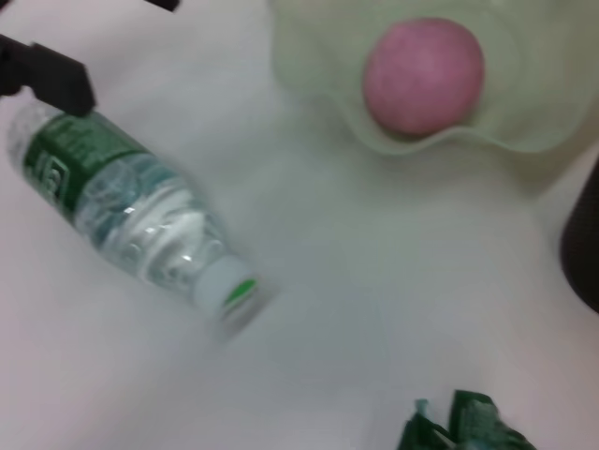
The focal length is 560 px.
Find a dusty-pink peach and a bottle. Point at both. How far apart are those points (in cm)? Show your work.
Dusty-pink peach: at (423, 73), depth ≈ 28.8 cm
Bottle: at (123, 201), depth ≈ 28.6 cm
Gap in the image plane ≈ 16.4 cm
Depth gap = 28.8 − 28.6 = 0.2 cm
Straight-line distance = √(gap in the image plane² + depth gap²) = √(16.4² + 0.2²) = 16.4 cm
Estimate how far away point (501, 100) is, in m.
0.34
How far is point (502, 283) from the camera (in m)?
0.28
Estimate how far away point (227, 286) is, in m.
0.27
